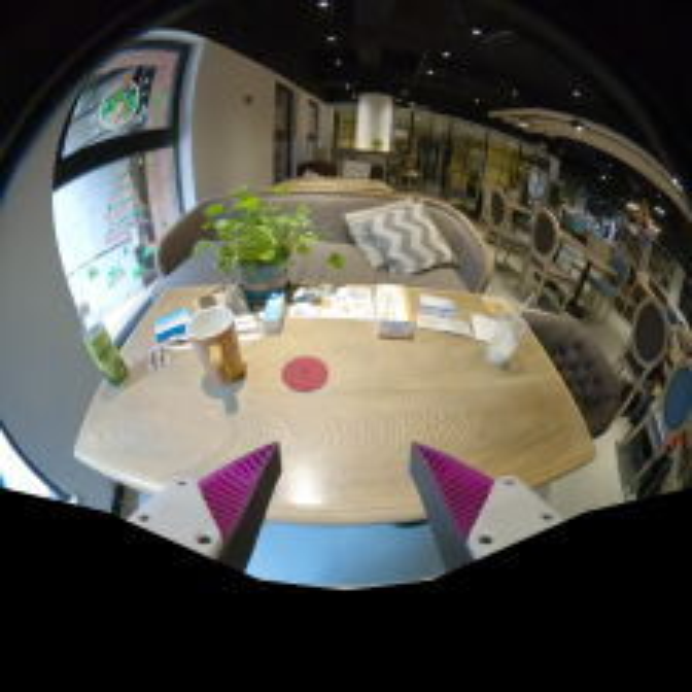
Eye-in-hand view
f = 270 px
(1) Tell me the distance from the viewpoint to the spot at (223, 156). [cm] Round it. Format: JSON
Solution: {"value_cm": 169}
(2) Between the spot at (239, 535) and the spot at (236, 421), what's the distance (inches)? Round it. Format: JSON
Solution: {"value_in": 15}
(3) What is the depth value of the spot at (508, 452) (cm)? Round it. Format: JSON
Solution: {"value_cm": 39}
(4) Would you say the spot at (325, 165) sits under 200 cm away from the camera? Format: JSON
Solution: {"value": false}
